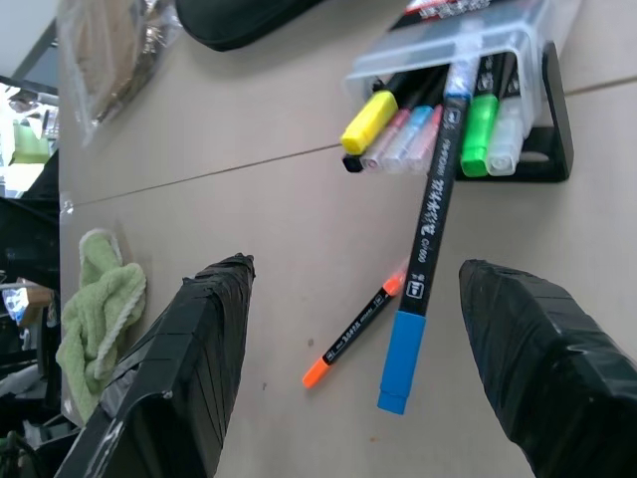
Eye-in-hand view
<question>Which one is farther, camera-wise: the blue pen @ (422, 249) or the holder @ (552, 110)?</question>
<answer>The holder, it's more distant.</answer>
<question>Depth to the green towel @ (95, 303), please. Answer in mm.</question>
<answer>I'd estimate 479 millimetres.</answer>
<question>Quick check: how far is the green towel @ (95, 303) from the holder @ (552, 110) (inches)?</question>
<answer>About 20 inches, straight-line.</answer>
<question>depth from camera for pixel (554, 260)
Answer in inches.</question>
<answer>It's 9 inches away.</answer>
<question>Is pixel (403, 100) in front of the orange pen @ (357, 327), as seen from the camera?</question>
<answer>yes</answer>
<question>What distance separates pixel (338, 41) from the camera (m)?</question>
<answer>Somewhere near 0.31 metres.</answer>
